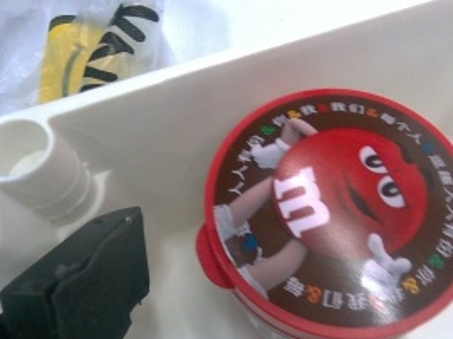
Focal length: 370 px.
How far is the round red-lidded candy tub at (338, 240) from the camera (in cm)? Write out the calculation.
Physical span ≈ 6.2 cm
Edges: (246, 119), (428, 319)
Span in the image = sqrt((428 - 246)^2 + (319 - 119)^2) = 270 px
Distance = focal length * physical span / span in the image = 370 * 6.2 / 270 = 8.5 cm
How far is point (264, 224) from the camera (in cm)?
8.0
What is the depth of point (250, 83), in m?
0.103
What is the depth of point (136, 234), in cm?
8.3
